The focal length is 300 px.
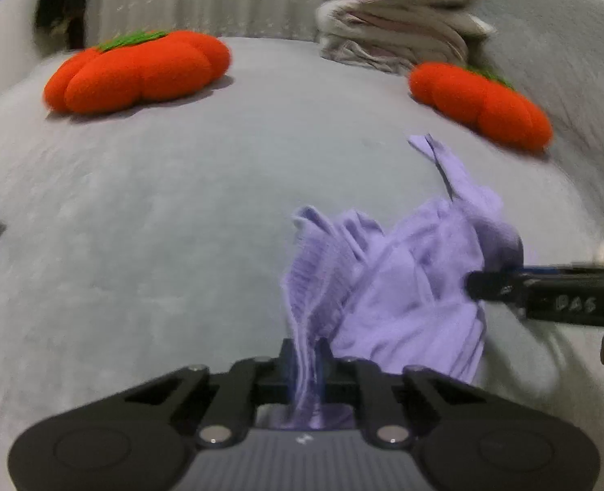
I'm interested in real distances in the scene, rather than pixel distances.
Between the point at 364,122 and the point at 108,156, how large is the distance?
1.205 ft

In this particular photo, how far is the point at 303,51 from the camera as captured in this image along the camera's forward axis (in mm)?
932

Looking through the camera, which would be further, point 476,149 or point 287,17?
point 287,17

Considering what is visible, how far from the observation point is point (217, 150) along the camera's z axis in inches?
12.35

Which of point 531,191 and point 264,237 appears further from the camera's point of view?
point 531,191

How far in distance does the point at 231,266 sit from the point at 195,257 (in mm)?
27

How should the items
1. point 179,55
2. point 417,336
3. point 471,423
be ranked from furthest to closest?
1. point 179,55
2. point 417,336
3. point 471,423

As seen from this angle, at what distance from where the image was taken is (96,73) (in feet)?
1.047

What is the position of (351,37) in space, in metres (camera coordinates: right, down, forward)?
(0.157, -0.682, 0.804)

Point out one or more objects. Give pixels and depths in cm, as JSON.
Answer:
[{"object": "grey bed cover", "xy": [164, 231], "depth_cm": 21.7}]

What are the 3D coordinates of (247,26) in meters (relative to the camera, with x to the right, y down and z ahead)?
(-0.408, -1.664, 1.803)

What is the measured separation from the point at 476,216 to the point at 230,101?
15.74 inches

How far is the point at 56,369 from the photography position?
0.404ft

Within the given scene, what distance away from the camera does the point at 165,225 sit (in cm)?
22.1

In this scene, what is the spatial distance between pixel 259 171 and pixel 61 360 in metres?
0.240

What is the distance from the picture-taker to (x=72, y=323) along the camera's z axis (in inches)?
5.78

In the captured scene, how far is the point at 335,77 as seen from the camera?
2.178ft

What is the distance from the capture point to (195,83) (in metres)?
0.416
